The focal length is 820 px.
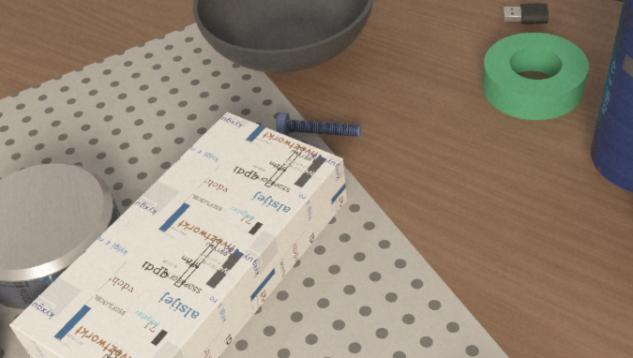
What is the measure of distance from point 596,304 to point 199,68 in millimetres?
310

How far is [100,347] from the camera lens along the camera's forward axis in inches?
14.93

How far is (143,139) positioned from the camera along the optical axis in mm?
530

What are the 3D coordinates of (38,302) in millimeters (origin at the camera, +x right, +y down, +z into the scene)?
(-137, 61, 401)

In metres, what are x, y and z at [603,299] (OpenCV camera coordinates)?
(0.146, 0.061, 0.417)

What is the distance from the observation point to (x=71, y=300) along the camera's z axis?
400mm

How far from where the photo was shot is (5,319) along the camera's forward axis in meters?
0.440

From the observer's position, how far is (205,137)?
47.3cm

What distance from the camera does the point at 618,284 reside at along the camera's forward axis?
1.386 ft

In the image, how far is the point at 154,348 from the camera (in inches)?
14.82

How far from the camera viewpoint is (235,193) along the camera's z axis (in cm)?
44.0

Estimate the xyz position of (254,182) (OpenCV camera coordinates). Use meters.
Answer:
(-0.034, 0.002, 0.444)

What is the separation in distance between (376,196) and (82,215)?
0.545 ft

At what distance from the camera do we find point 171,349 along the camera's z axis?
0.375m

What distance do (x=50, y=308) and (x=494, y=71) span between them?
0.985 ft
